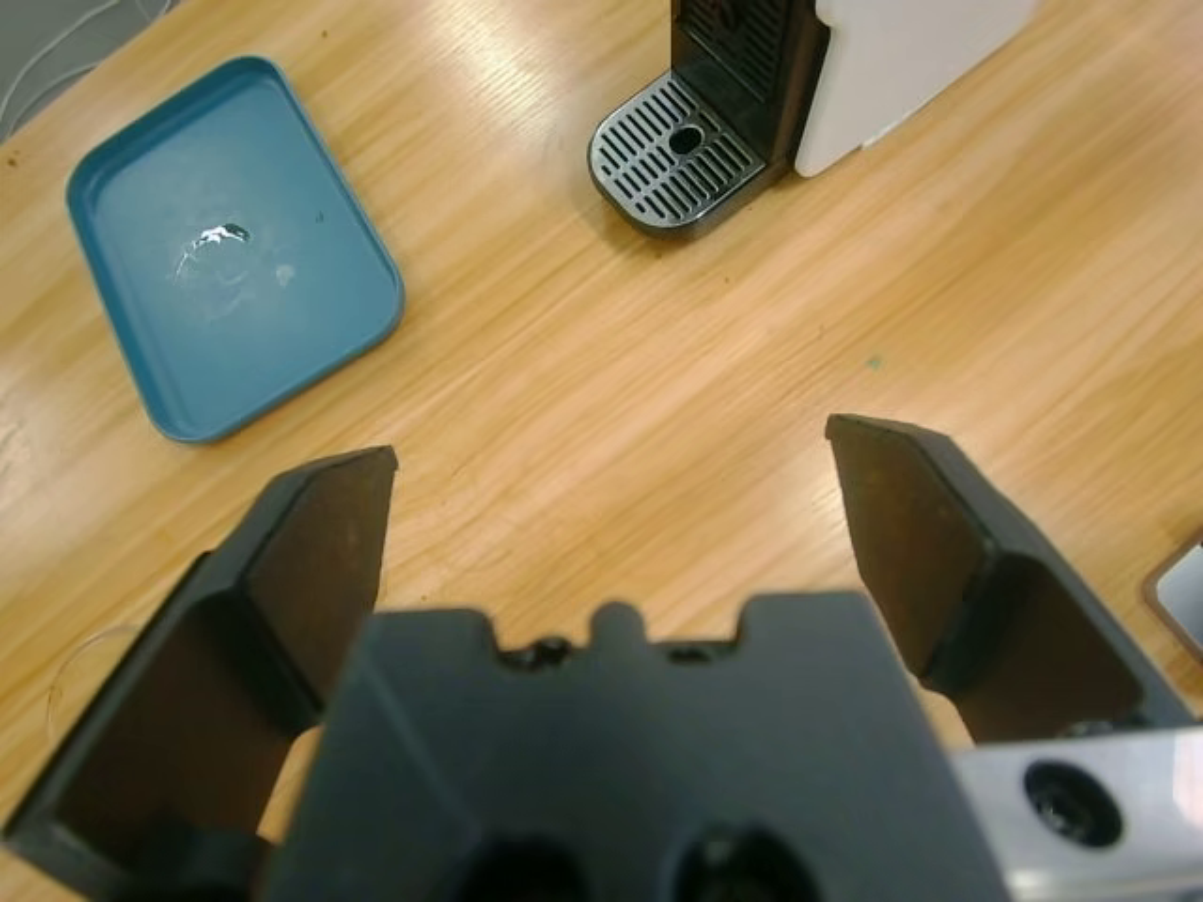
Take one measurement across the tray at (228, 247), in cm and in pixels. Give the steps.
True size ≈ 17.1 cm
Opposite edges: (109, 319), (343, 179)
Size in the image = sqrt((343 - 109)^2 + (319 - 179)^2) = 273 px
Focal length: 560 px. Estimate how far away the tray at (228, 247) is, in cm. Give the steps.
Distance = focal length * true size / size in the image = 560 * 17.1 / 273 = 35.1 cm
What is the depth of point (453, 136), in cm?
35.2
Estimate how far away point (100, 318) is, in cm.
35.4
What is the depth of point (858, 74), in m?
0.258
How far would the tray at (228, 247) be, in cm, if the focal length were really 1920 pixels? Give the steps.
Distance = focal length * true size / size in the image = 1920 * 17.1 / 273 = 120.3 cm
